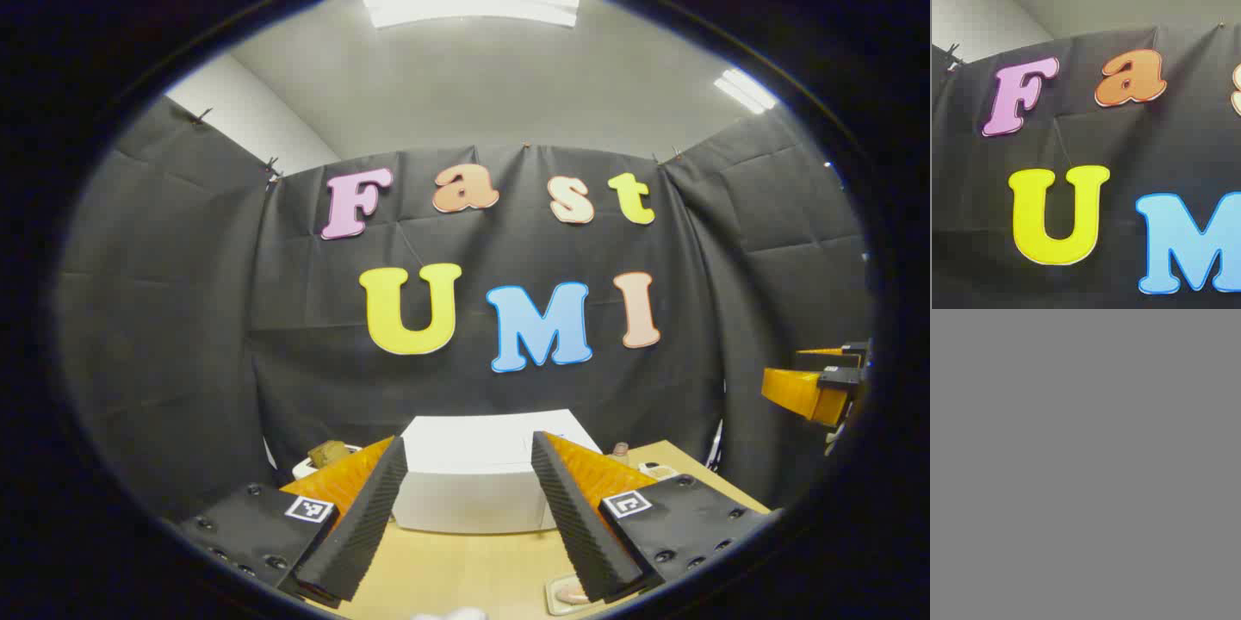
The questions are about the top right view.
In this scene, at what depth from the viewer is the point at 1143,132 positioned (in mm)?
934

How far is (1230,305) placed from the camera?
688 mm

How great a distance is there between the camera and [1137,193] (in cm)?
87.7

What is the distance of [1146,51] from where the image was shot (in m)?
1.027

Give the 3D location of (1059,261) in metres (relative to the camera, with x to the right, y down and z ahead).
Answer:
(-0.090, 0.329, 0.897)

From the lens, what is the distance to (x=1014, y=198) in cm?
101.6

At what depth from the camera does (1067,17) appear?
8.018 feet

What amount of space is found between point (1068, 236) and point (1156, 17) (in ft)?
6.673

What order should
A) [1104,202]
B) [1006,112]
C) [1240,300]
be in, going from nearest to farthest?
[1240,300], [1104,202], [1006,112]

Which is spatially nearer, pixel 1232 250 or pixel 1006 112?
pixel 1232 250

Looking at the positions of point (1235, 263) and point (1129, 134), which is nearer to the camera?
point (1235, 263)

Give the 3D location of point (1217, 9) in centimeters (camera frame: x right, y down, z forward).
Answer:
(75.5, -123.2, 206.0)

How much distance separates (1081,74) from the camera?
108.0cm

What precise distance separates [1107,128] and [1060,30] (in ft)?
6.394

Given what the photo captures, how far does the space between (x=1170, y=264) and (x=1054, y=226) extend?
0.358 metres

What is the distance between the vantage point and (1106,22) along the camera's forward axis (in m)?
2.439

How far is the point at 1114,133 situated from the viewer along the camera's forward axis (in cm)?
95.8

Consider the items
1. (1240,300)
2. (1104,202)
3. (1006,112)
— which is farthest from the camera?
(1006,112)

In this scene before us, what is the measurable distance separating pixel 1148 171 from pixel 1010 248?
1.642ft

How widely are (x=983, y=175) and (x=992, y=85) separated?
1.276ft

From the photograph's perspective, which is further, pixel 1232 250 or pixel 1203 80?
pixel 1203 80

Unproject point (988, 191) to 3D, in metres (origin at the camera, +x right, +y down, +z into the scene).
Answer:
(-0.332, 0.113, 1.069)

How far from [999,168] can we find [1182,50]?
0.708 meters
